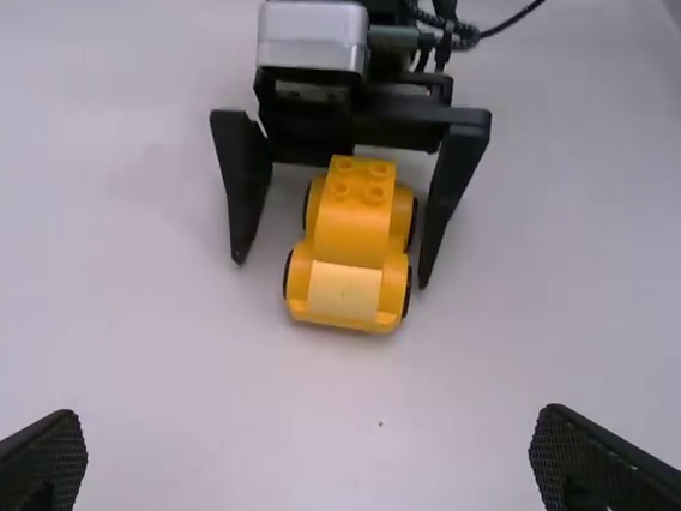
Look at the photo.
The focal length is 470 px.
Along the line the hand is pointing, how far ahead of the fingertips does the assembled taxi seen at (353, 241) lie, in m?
0.119m.

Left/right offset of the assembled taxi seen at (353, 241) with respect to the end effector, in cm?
Right: 1.9cm.

